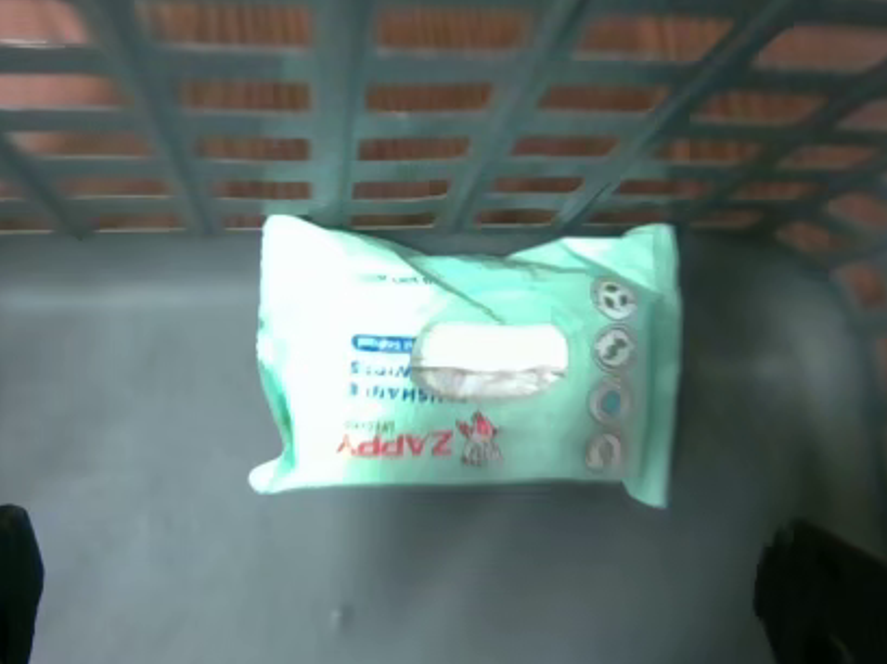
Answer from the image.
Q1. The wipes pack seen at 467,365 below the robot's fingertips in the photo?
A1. No.

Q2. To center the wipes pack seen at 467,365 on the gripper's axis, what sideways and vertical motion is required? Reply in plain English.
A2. The sideways and vertical offset from the gripper's axis to the wipes pack seen at 467,365 is 1.5 centimetres to the right and 3.1 centimetres down.

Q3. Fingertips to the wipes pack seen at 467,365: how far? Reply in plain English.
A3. The wipes pack seen at 467,365 sits 11.0 centimetres from the gripper's fingertips.

